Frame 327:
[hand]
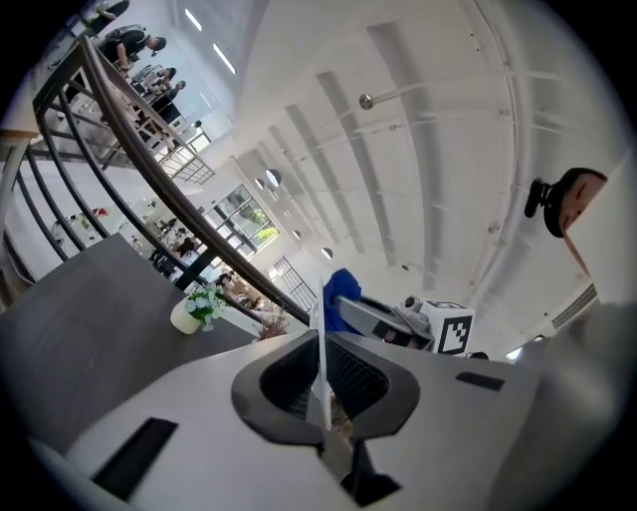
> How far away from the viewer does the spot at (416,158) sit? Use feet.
6.3 ft
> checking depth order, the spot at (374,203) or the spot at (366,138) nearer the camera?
the spot at (366,138)
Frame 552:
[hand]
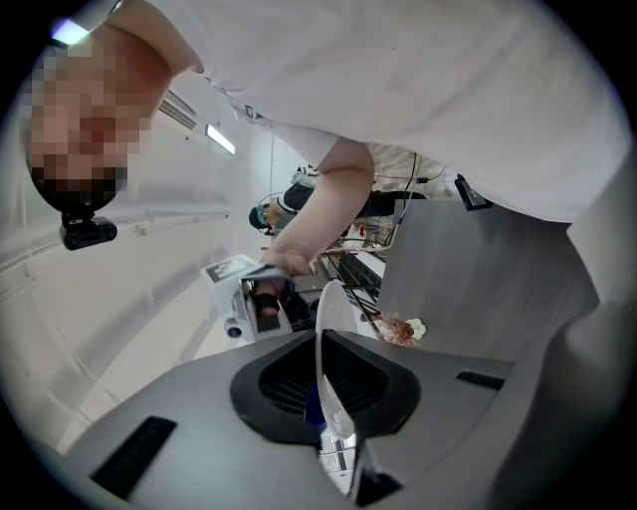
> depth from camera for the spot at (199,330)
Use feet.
9.7 ft
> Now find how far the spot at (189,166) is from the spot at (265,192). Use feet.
7.9 ft
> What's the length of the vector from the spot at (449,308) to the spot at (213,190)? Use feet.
15.9 ft
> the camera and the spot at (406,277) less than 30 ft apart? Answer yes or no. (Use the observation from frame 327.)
yes
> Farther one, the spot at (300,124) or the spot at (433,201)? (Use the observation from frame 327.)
the spot at (300,124)
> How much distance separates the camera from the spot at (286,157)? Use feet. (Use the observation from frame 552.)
14.4 ft
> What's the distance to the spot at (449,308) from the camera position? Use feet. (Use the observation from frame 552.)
1.7 ft
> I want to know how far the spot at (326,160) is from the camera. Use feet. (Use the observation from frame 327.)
13.0 ft
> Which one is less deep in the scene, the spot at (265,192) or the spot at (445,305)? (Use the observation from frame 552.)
the spot at (445,305)
